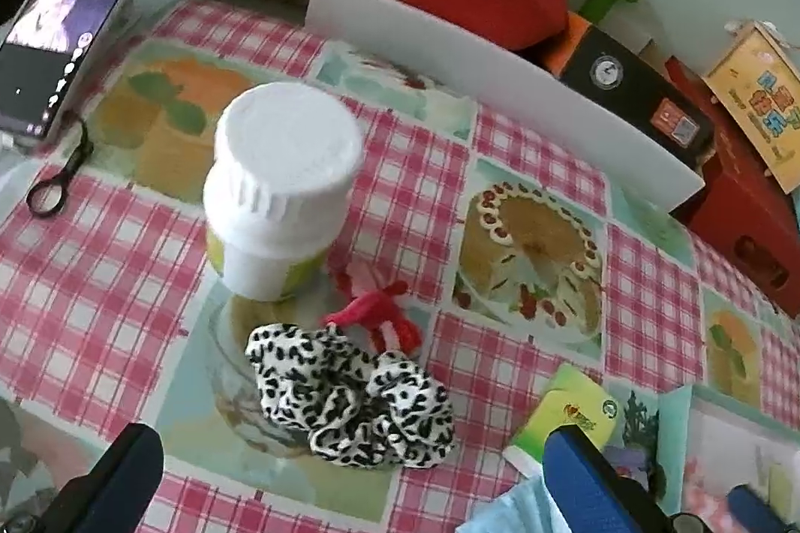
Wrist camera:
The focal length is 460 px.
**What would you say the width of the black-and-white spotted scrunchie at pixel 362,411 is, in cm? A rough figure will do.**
5 centimetres

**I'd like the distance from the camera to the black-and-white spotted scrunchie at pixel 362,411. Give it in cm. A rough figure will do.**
20 centimetres

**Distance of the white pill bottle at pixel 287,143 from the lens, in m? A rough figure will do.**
0.14 metres

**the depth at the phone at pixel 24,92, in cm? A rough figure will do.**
21 centimetres

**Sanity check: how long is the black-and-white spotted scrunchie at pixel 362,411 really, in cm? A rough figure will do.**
10 centimetres

